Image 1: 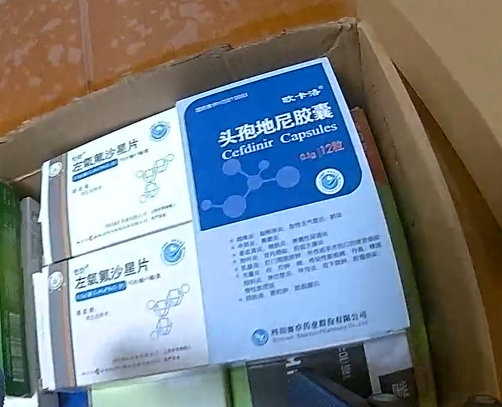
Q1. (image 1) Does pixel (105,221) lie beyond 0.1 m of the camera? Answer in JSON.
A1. {"result": true}

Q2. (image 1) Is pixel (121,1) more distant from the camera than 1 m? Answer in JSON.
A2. {"result": false}

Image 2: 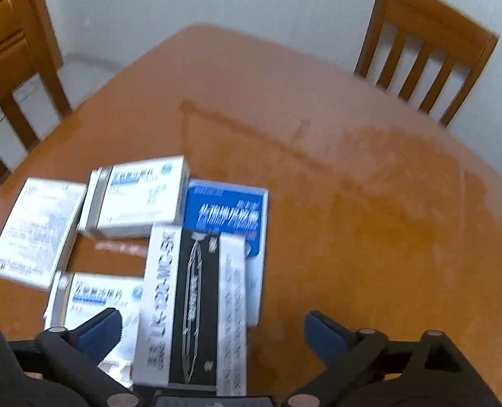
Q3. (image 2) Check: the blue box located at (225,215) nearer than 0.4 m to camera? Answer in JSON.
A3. {"result": true}

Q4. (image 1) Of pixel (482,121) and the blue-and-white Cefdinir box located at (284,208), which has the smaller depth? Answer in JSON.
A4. {"result": "blue-and-white Cefdinir box located at (284,208)"}

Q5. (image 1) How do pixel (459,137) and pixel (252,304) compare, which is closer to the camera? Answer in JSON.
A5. {"result": "pixel (252,304)"}

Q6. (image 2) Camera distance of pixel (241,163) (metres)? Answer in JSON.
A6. {"result_m": 0.309}

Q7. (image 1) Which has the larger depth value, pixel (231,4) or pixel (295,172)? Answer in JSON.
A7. {"result": "pixel (231,4)"}

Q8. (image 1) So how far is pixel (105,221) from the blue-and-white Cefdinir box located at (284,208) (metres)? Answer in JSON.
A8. {"result_m": 0.088}

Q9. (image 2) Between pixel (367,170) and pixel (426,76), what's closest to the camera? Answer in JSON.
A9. {"result": "pixel (367,170)"}

